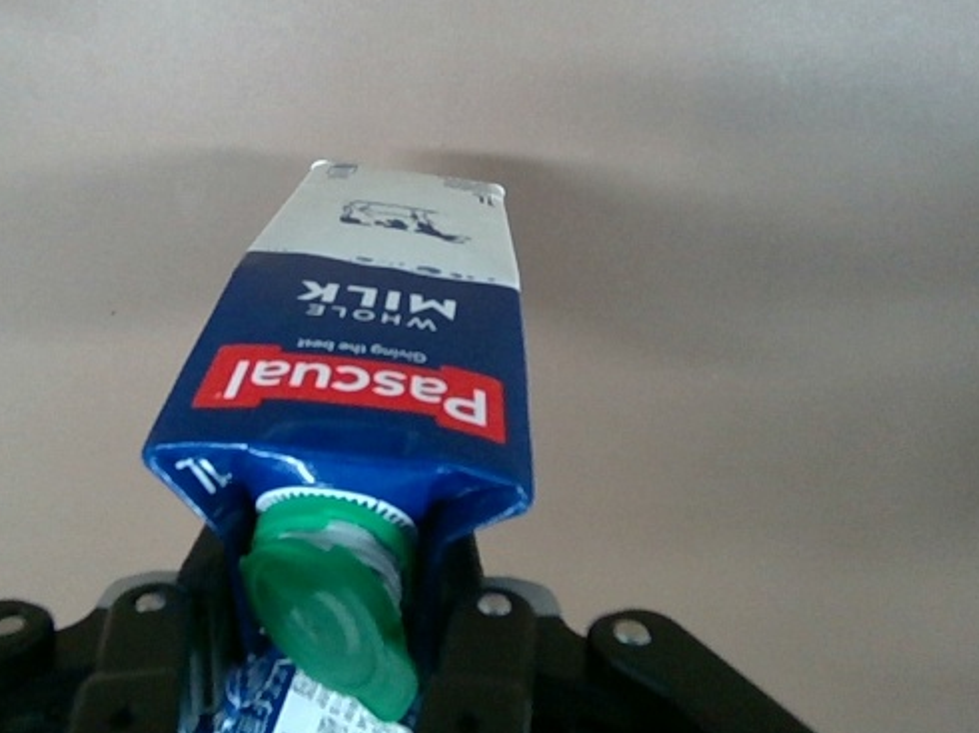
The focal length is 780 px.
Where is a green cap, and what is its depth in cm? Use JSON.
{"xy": [324, 606], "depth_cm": 12.3}
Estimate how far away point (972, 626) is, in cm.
49.0
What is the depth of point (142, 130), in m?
0.427
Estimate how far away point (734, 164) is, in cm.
41.4
